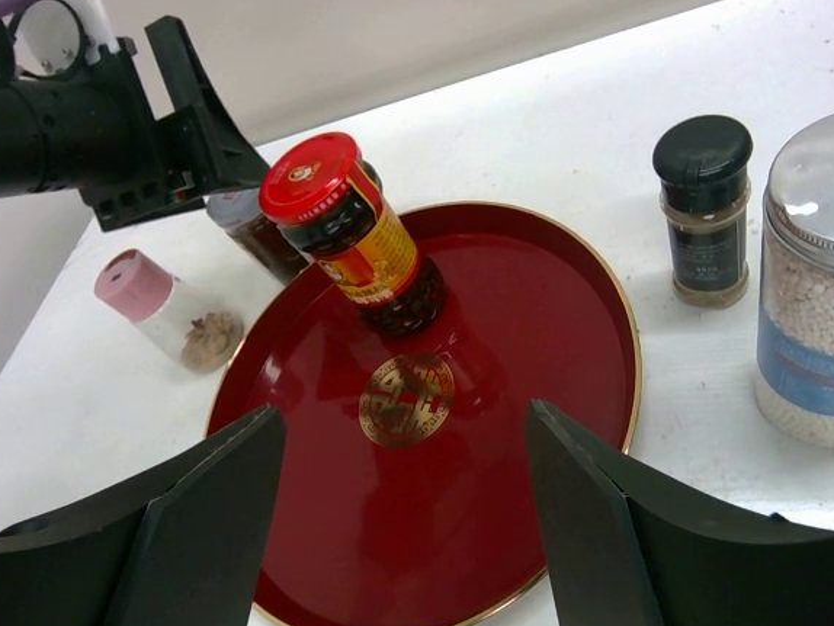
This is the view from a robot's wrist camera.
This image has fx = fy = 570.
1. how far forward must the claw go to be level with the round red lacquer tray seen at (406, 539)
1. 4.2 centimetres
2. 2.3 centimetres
1. 4.2 centimetres
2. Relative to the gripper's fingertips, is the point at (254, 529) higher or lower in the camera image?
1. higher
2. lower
2. lower
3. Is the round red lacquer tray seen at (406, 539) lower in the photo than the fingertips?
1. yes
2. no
1. yes
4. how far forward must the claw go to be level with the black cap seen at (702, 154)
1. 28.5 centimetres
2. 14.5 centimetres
2. 14.5 centimetres
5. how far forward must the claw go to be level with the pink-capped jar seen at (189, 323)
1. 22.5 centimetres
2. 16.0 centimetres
1. 22.5 centimetres
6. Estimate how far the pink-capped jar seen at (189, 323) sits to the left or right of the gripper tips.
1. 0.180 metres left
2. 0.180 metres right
1. 0.180 metres left
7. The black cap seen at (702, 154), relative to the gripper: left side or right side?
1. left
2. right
2. right
